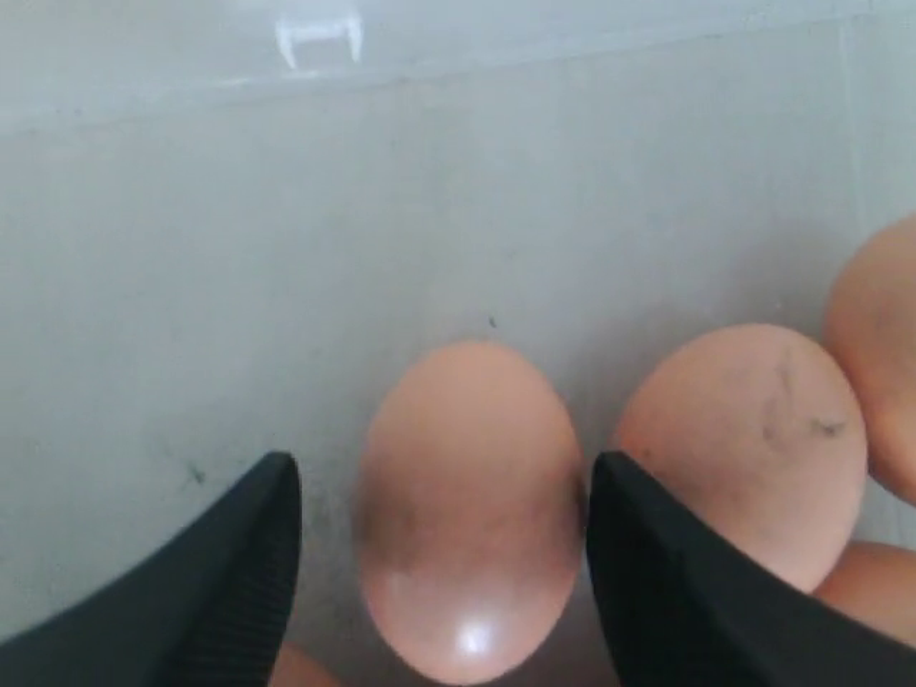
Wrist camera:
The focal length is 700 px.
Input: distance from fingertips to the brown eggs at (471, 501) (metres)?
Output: 0.010
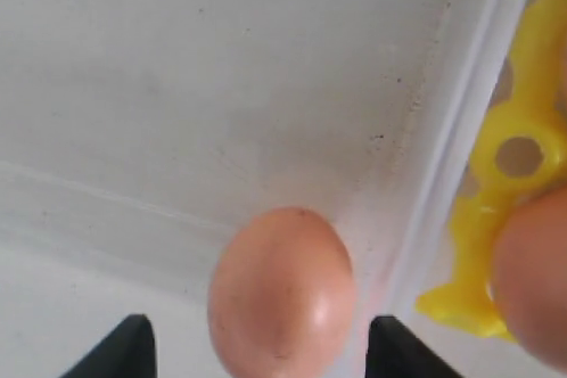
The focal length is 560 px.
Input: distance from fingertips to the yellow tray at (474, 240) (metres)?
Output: 0.058
